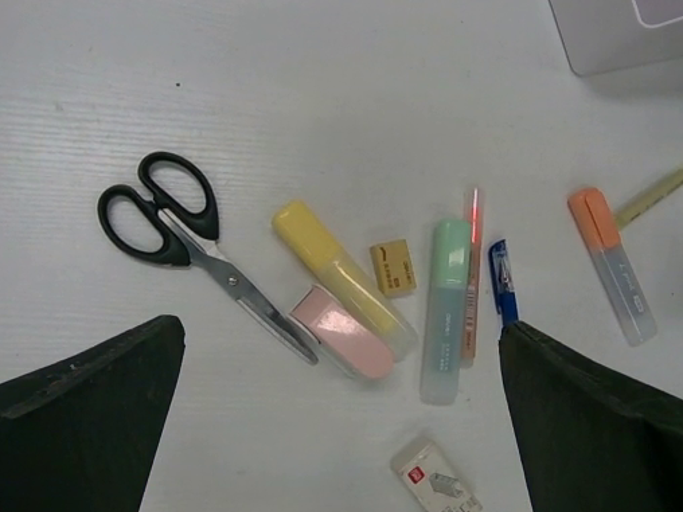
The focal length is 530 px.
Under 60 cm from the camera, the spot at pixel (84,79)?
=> Yes.
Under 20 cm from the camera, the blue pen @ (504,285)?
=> No.
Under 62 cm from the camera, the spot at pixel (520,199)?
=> Yes.
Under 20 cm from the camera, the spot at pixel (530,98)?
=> No.
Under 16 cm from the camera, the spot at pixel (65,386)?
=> Yes.
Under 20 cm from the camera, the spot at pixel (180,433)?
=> No.
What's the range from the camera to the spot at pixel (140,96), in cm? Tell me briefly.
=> Around 32.1 cm.
